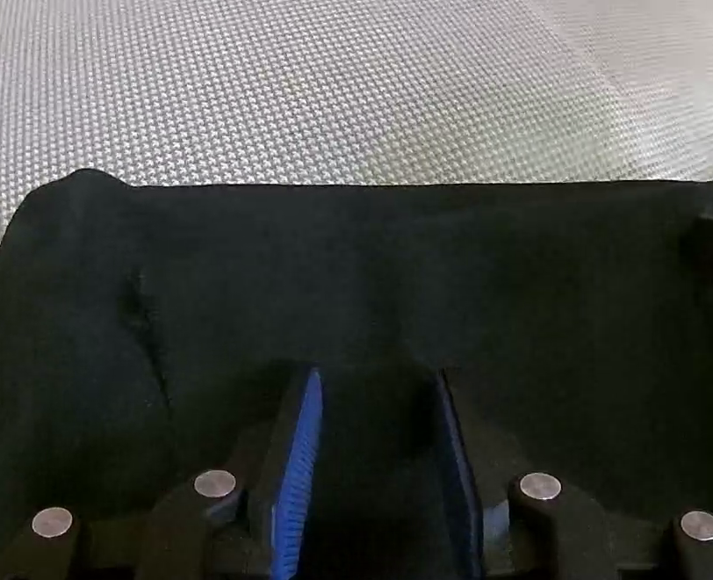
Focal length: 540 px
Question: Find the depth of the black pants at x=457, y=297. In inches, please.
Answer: around 5.4 inches

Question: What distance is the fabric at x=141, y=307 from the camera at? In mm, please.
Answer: around 121 millimetres

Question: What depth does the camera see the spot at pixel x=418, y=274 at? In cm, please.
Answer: around 13.8 centimetres

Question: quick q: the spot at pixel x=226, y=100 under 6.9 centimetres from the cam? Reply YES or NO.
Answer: NO

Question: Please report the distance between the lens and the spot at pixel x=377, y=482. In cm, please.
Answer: around 12.0 centimetres

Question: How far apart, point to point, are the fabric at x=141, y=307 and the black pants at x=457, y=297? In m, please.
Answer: around 0.079 metres

